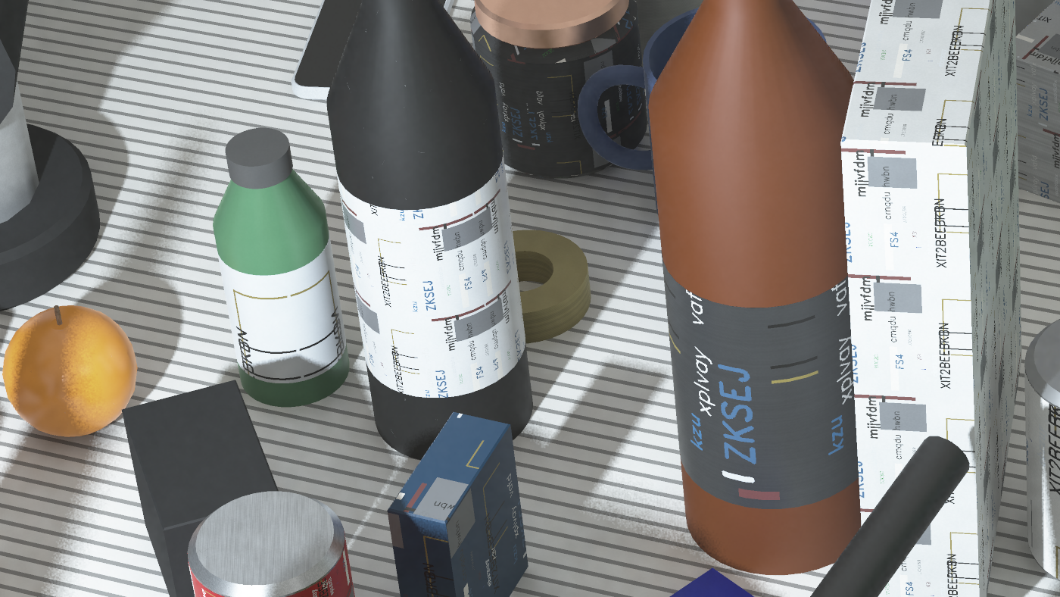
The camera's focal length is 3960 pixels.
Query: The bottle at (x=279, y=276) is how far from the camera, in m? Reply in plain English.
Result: Seen from the camera, the bottle at (x=279, y=276) lies at a depth of 1.85 m.
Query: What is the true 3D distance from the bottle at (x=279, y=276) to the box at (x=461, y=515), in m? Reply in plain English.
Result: The estimated distance from the box at (x=461, y=515) to the bottle at (x=279, y=276) is 0.20 m.
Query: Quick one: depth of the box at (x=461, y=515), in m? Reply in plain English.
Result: In this image, the depth of the box at (x=461, y=515) is roughly 1.71 m.
